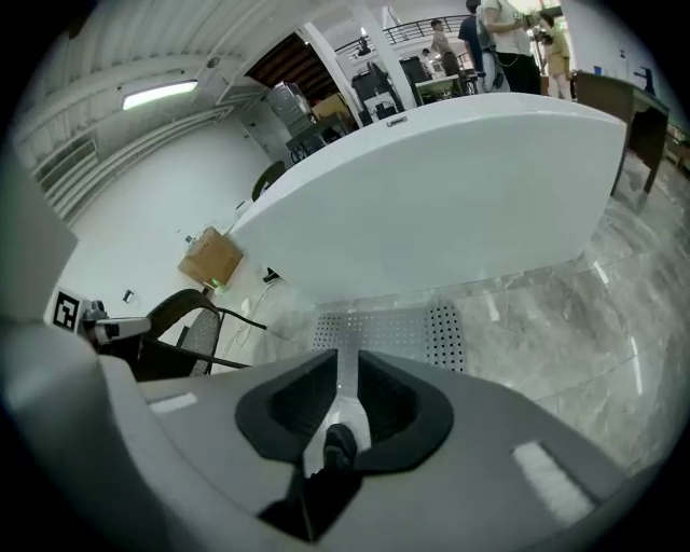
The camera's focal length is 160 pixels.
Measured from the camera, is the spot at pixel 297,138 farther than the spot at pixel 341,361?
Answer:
yes
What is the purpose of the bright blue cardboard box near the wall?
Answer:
The box is brown, not blue; its purpose is not evident.
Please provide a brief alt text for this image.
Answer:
Wide-angle gripper view of an indoor workspace with people in the background.
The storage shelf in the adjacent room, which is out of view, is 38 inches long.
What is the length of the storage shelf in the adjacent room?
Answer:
38 inches.
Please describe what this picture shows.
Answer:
A fisheye view from a gripper shows a large white panel standing on a glossy tiled floor, with a cardboard box, a chair, equipment and several people in the surrounding room.
